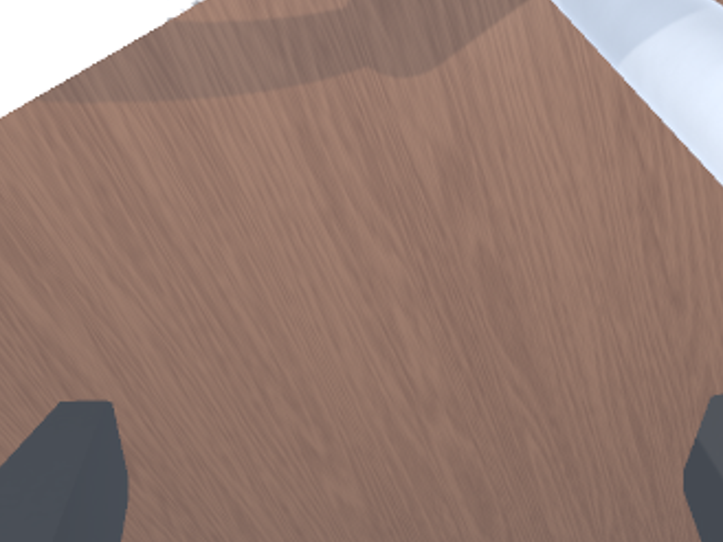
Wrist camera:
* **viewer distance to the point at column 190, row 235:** 49.8 in
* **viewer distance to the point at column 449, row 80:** 45.3 in
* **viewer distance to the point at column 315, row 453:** 60.1 in
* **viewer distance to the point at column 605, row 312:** 54.4 in
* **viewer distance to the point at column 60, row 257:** 50.1 in
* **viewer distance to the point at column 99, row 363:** 54.7 in
